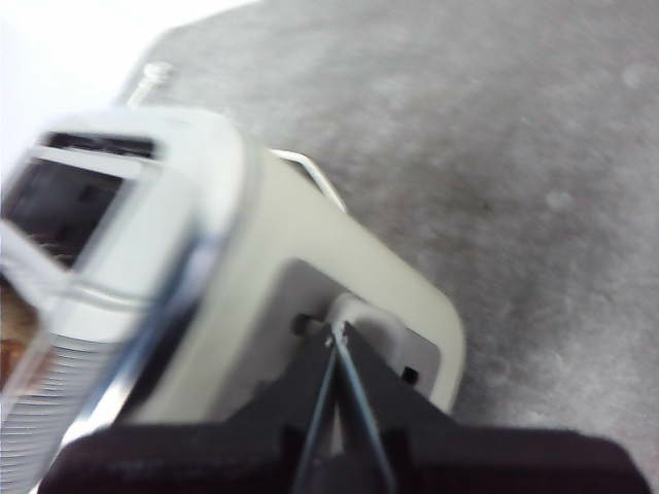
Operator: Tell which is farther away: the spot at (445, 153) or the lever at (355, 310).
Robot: the spot at (445, 153)
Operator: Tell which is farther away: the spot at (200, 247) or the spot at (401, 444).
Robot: the spot at (200, 247)
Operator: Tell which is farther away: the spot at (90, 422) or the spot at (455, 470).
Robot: the spot at (90, 422)
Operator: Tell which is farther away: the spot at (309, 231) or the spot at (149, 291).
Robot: the spot at (309, 231)
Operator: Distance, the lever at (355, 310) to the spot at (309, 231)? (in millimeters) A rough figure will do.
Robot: approximately 29 millimeters
